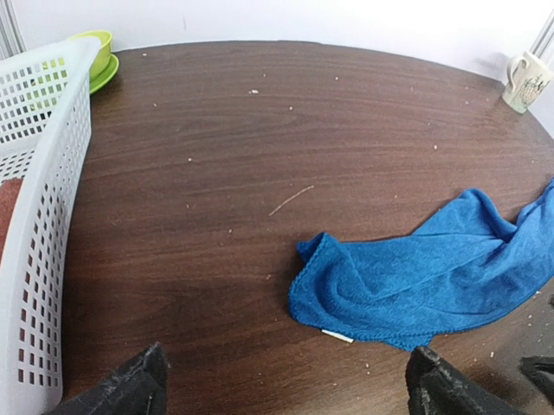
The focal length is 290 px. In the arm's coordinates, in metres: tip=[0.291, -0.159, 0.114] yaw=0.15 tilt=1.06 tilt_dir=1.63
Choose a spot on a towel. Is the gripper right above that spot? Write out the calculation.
Towel: at (453, 277)
Where the gripper would land: (262, 382)
Error right in the image ≈ 0.168 m
Error up in the image ≈ 0.081 m
Image right, in the arm's axes = (cos(yaw), sin(yaw)) = (cos(0.15), sin(0.15)) = (0.989, 0.149)
Image up, in the arm's axes = (-sin(yaw), cos(yaw)) = (-0.149, 0.989)
Move = error right × image right + error up × image up = 0.168 × (0.989, 0.149) + 0.081 × (-0.149, 0.989) = (0.154, 0.105) m
Goal = tip + move = (0.291, -0.159) + (0.154, 0.105) = (0.445, -0.054) m
Length of the move = √(0.154² + 0.105²) = 0.186 m
Lined up (within 0.02 m)? 0.186 ≥ 0.02, so no
